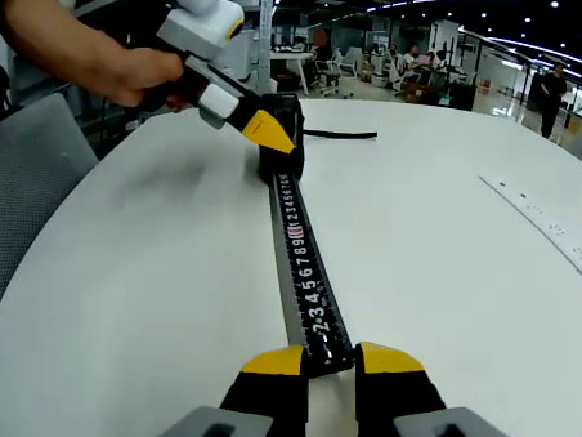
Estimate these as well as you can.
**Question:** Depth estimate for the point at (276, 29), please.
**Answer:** 501.0 centimetres

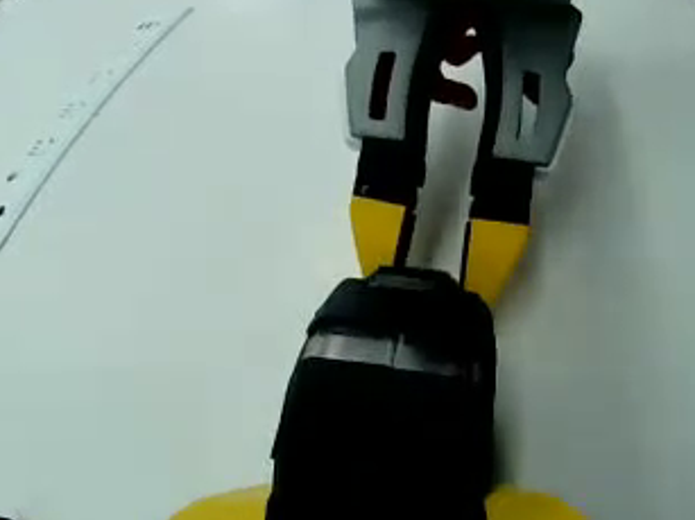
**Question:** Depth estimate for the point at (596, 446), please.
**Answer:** 14.9 centimetres

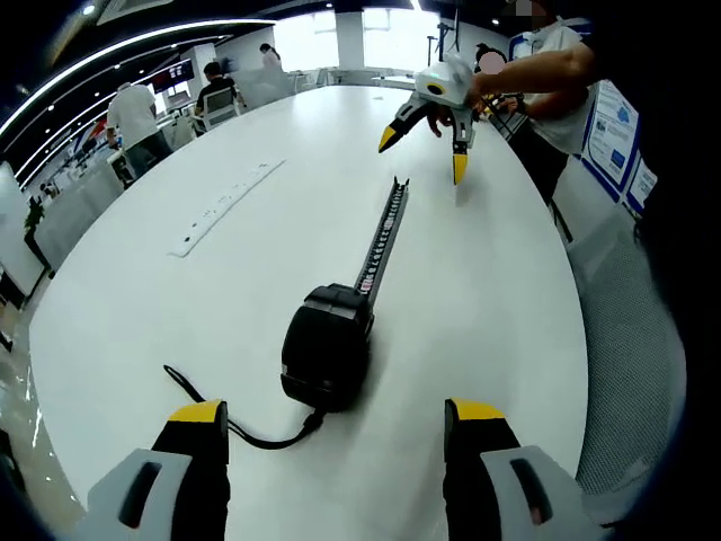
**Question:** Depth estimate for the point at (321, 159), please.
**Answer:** 43.3 centimetres

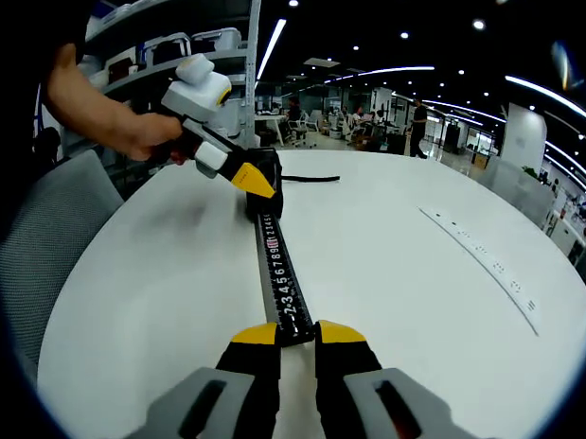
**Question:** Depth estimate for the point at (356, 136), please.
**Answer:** 439.8 centimetres

